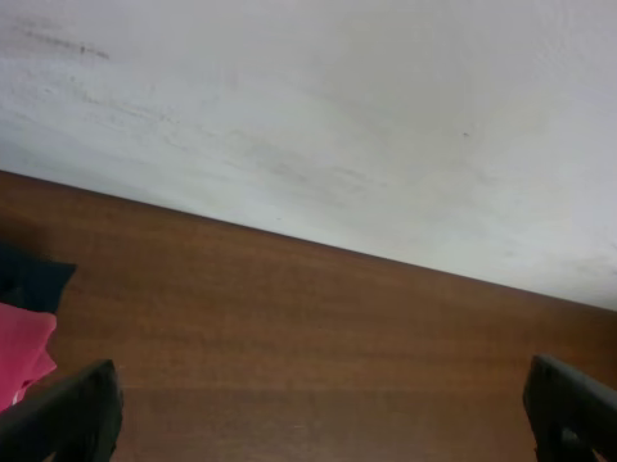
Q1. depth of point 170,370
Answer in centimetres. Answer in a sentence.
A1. Along the camera's viewing axis, point 170,370 is 34.0 cm out.

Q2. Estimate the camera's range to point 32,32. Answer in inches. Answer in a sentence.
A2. Looking through the camera, point 32,32 is about 7.5 in away.

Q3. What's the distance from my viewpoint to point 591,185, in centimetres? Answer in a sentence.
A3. The depth of point 591,185 is 30.1 cm.

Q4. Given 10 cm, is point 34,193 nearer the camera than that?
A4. No

